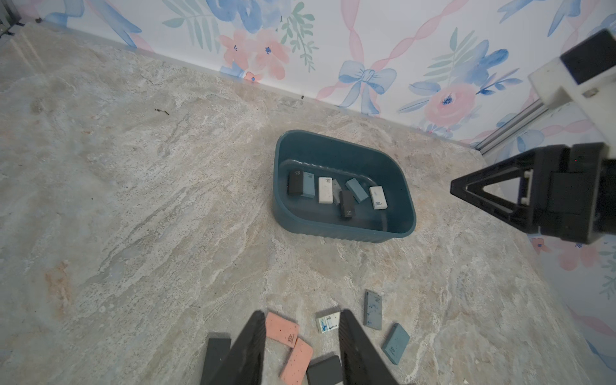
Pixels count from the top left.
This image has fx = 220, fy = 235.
[request] Do we move right or left to line up with the dark grey block at pixel [373, 302]? Answer in a sentence.
[reply] For the dark grey block at pixel [373, 302], it's right.
[request] Along the line the hand is pointing, how far ahead of the fingertips does the dark eraser at pixel [296, 175] lie? Tell me briefly.
[reply] Roughly 291 mm ahead of the tips.
[request] What lateral correction lines the TCP up with the dark eraser at pixel [296, 175]? Answer in a sentence.
[reply] It's 13 mm left.
[request] how much further does the gripper need to advance to be level with the dark grey block at pixel [373, 302]
Tell me briefly.
[reply] Roughly 159 mm ahead of the tips.
[request] How far forward, along the gripper's axis, is the labelled white eraser at pixel [379, 203] from the tips of the jaws? Tell me briefly.
[reply] 305 mm from the fingertips.
